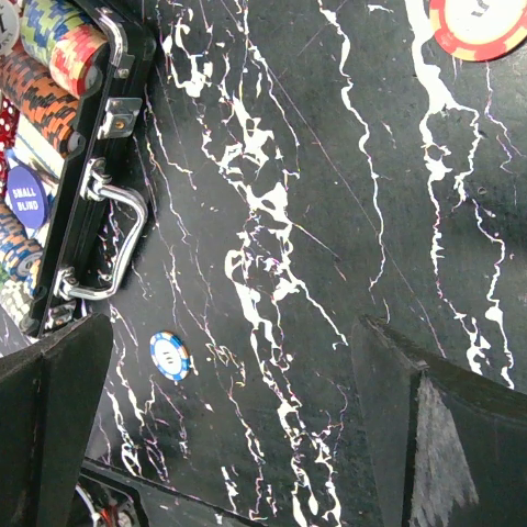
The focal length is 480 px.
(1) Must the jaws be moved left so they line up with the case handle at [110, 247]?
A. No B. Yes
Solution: B. Yes
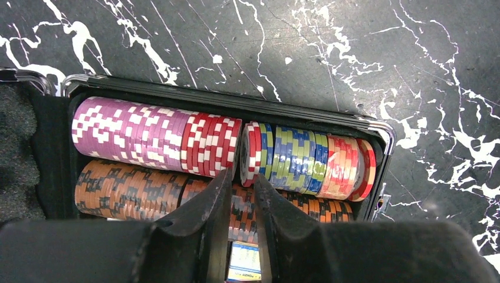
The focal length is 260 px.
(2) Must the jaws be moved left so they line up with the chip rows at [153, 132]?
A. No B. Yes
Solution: B. Yes
